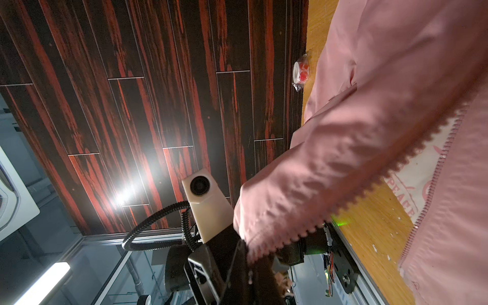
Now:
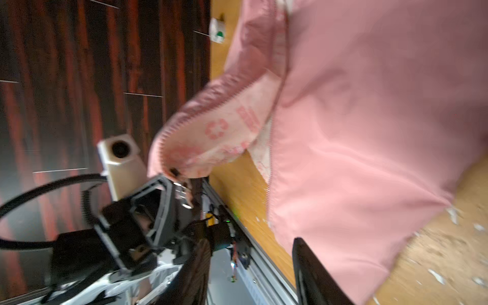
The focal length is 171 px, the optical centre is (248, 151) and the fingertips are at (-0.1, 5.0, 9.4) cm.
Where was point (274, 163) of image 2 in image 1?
[441, 194]
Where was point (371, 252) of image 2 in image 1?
out of view
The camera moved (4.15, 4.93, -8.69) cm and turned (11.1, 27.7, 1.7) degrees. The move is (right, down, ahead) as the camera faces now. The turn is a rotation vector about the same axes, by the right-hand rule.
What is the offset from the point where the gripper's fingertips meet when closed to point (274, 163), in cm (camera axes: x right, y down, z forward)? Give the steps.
Match in image 1: (441, 194)
Lens distortion: small
Corrected for the turn = (441, 194) rotated by (-11.1, -27.7, -1.7) degrees = (319, 209)
Shift in y = 209 − 163 = 46 px
Pixels from centre = 209 − 151 = 58 px
Depth = (focal length × move down − pixels from centre × move ahead) ÷ shift = (171 × 4.93 − 58 × (-8.69)) ÷ 46 = (843.03 − (-504.02)) ÷ 46 = 1347.05 ÷ 46 = 29.3 cm
Right of the camera = (x − centre x) × depth ÷ focal length = (274 − 248) × 29.3 ÷ 171 = 4.5 cm
Down from the camera = (y − centre y) × depth ÷ focal length = (163 − 151) × 29.3 ÷ 171 = 2.1 cm
From the fingertips = (right, down, depth) − fingertips = (4.5, 2.1, 29.3) − (-0.1, 5.0, 9.4) = (4.6, -2.9, 19.9) cm
Between the fingers? no
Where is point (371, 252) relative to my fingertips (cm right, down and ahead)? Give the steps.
Match in image 1: out of view, so can't triangulate
Depth ≈ 18.0 cm
Right of the camera ≈ 12.9 cm
Down from the camera ≈ 10.0 cm
From the fingertips = (right, down, depth) − fingertips = (12.9, 10.0, 18.0) − (-0.1, 5.0, 9.4) = (13.0, 5.0, 8.6) cm
Between the fingers? no
